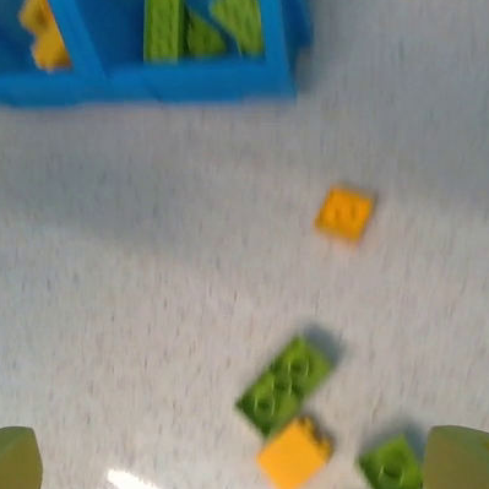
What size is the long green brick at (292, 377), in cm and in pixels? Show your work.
Actual size ≈ 6.3 cm
Endpoints: (252, 423), (318, 350)
Size in the image = √((318 - 252)² + (423 - 350)²) = 98 px
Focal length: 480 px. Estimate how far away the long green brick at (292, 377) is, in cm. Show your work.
Depth = focal length × actual size / size in the image = 480 × 6.3 / 98 = 30.9 cm
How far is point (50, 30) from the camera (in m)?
0.425
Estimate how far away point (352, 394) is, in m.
0.310
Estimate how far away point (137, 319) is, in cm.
37.6
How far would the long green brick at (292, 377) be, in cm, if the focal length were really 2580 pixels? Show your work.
Depth = focal length × actual size / size in the image = 2580 × 6.3 / 98 = 165.9 cm
